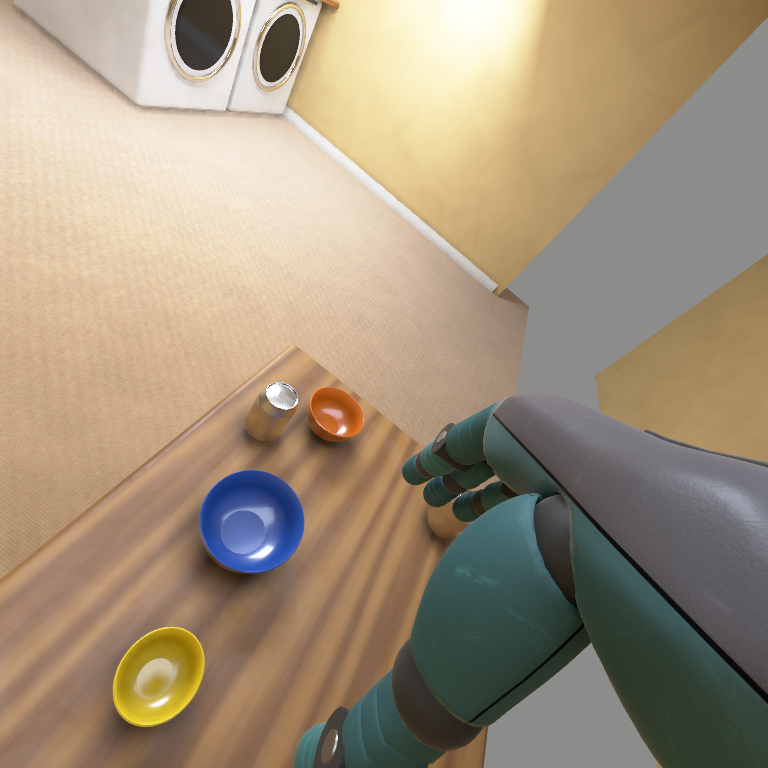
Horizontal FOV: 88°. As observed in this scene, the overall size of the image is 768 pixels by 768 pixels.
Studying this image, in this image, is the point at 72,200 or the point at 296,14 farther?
the point at 296,14

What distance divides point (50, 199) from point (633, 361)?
15.030 ft

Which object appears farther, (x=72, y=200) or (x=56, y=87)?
(x=56, y=87)

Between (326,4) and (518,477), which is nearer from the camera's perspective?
(518,477)

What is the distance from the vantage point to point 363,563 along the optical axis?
59.1cm

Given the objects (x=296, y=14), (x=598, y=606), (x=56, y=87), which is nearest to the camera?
(x=598, y=606)

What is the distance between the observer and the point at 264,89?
11.447ft

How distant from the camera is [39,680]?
1.161ft

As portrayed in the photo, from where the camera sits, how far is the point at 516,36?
3.109 m

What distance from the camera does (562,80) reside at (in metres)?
3.148

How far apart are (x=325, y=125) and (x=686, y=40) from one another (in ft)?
9.757

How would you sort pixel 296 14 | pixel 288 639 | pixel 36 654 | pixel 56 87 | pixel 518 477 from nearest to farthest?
pixel 518 477 < pixel 36 654 < pixel 288 639 < pixel 56 87 < pixel 296 14

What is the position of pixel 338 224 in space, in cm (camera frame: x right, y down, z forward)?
(-37.1, -129.9, 319.7)

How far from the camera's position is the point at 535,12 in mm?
3003

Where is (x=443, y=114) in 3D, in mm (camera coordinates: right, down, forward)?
(537, -2431, 3541)

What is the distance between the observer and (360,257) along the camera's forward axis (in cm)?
305.6

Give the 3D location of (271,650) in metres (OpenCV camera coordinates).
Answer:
(-0.132, 0.314, 0.462)

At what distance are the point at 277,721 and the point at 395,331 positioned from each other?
2372 mm

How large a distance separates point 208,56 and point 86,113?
103.2 centimetres

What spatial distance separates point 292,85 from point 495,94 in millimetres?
1948

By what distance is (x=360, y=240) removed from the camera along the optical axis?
3.238m

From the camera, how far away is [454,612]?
7.8 centimetres

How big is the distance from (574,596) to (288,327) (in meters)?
2.146
